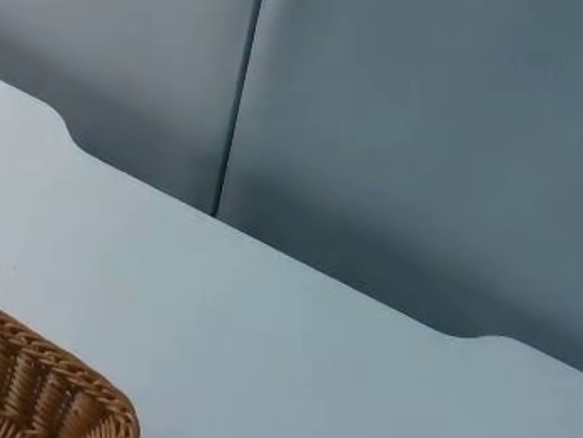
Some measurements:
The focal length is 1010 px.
Input: checking depth order, the spot at pixel (27,10) or the spot at pixel (468,119) nearer the camera? Answer in a sentence.
Output: Between the spot at pixel (27,10) and the spot at pixel (468,119), the one that comes first in depth is the spot at pixel (468,119).
Input: How far is the spot at pixel (164,335) from where the picture was taken? Answer in a sentence.
Output: From the viewpoint of this photo, the spot at pixel (164,335) is 73.7 centimetres away.
Input: Need the farther of the spot at pixel (446,253) and the spot at pixel (552,24) from the camera. Answer in a sentence.
Output: In this photo, of the spot at pixel (446,253) and the spot at pixel (552,24), the more distant one is the spot at pixel (446,253).
Input: Give an estimate of the distance between the spot at pixel (527,169) and the spot at pixel (97,263). Answer in a sentence.
Output: The spot at pixel (527,169) and the spot at pixel (97,263) sit about 32.3 centimetres from each other.
